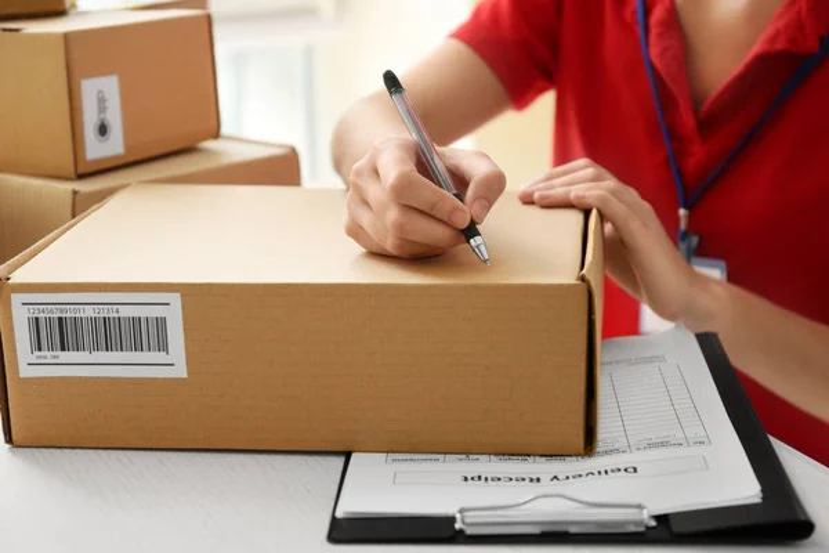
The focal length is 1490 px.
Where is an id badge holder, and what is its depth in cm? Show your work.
Pixel: (699, 266)
Endpoints: (641, 333), (705, 257)
Apparent size = sqrt((705 - 641)^2 + (333 - 257)^2) = 99 px
Physical size: about 8.0 cm
Distance = focal length * physical size / apparent size = 1490 * 8.0 / 99 = 120.4 cm
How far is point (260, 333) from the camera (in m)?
0.799
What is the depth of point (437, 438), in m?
0.814
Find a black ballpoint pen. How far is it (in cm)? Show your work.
Pixel: (431, 156)
Endpoints: (386, 72), (488, 264)
Apparent size = sqrt((488 - 386)^2 + (264 - 72)^2) = 217 px
Physical size: about 12.7 cm
Distance = focal length * physical size / apparent size = 1490 * 12.7 / 217 = 87.2 cm
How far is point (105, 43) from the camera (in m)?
1.053
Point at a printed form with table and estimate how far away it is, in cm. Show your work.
Pixel: (596, 488)
Endpoints: (335, 517), (732, 426)
Apparent size = sqrt((732 - 335)^2 + (517 - 426)^2) = 407 px
Physical size: about 21.6 cm
Distance = focal length * physical size / apparent size = 1490 * 21.6 / 407 = 79.1 cm
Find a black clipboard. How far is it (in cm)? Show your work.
Pixel: (663, 528)
Endpoints: (332, 541), (788, 479)
Apparent size = sqrt((788 - 332)^2 + (541 - 479)^2) = 460 px
Physical size: about 23.0 cm
Distance = focal length * physical size / apparent size = 1490 * 23.0 / 460 = 74.5 cm
